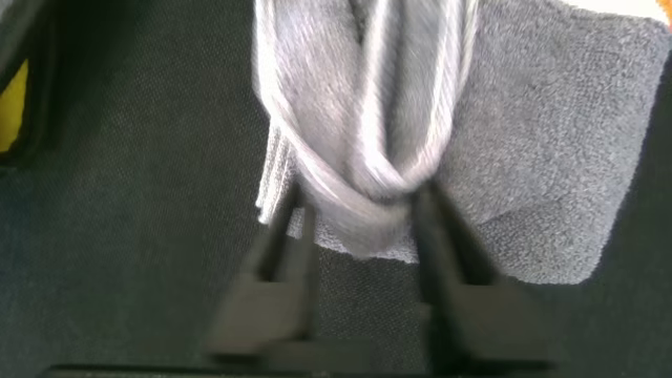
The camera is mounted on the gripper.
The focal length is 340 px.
Prompt: Let me know the depth of the grey towel at (546,137).
A. 24 cm
B. 15 cm
Response: B. 15 cm

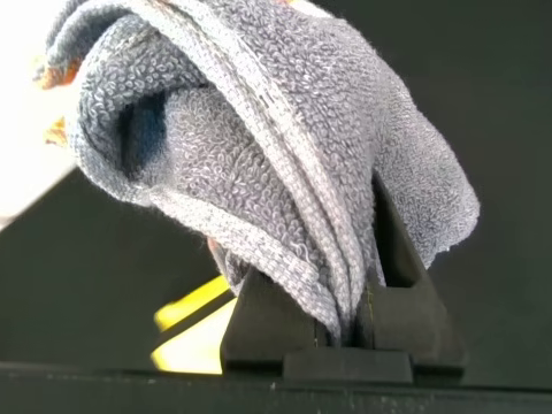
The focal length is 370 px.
Prompt: Let me know the depth of the point at (197,257).
A. 119 cm
B. 36 cm
C. 19 cm
D. 65 cm
Response: B. 36 cm

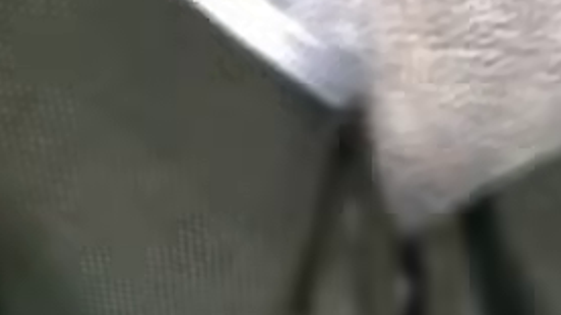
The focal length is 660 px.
Prompt: Let me know the depth of the point at (507,143).
A. 6 cm
B. 12 cm
Response: B. 12 cm

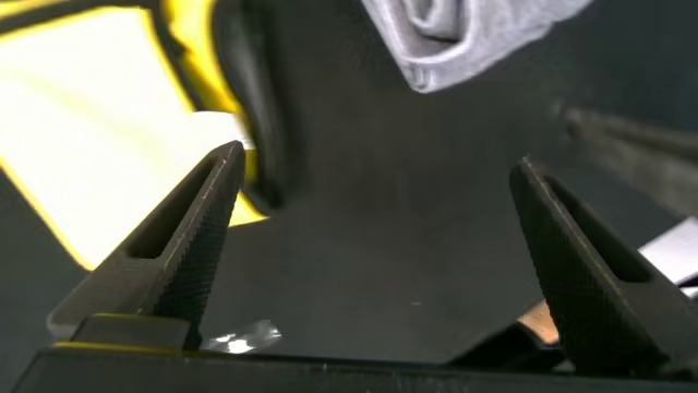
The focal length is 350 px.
Prompt: Let me know the depth of the yellow towel at (88,142).
A. 8 cm
B. 19 cm
C. 5 cm
D. 13 cm
Response: B. 19 cm

